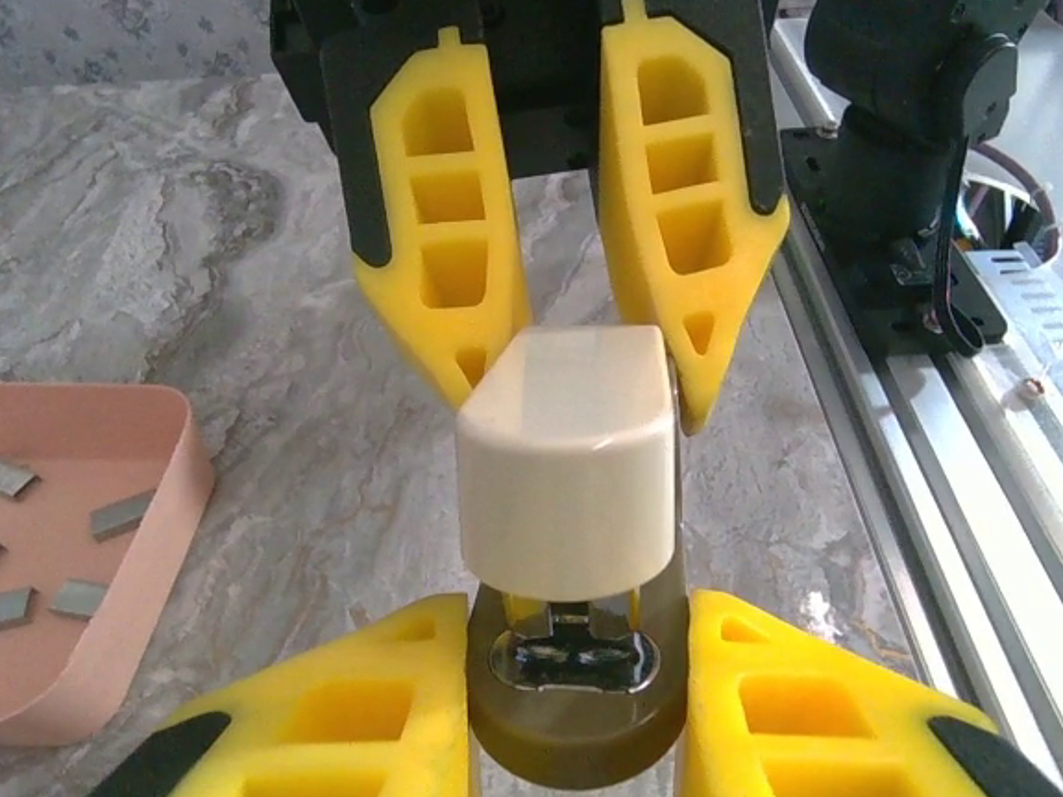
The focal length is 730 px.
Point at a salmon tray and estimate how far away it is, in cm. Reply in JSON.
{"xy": [141, 574], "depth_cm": 25.1}
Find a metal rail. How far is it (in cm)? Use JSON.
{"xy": [1001, 389], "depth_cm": 33.4}
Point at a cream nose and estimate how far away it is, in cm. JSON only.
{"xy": [564, 463], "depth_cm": 6.2}
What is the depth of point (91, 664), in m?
0.227
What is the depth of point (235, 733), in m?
0.060
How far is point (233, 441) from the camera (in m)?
0.327
